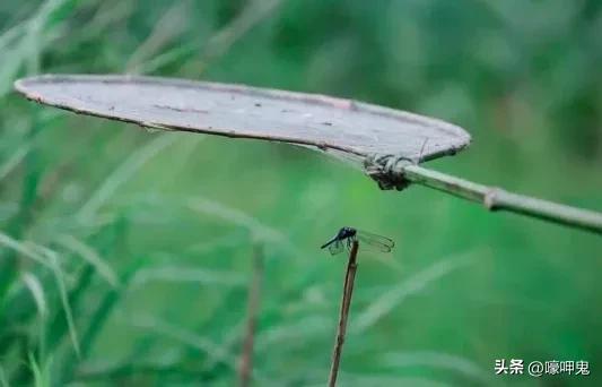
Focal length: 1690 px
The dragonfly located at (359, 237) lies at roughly 108.4 cm from the camera.
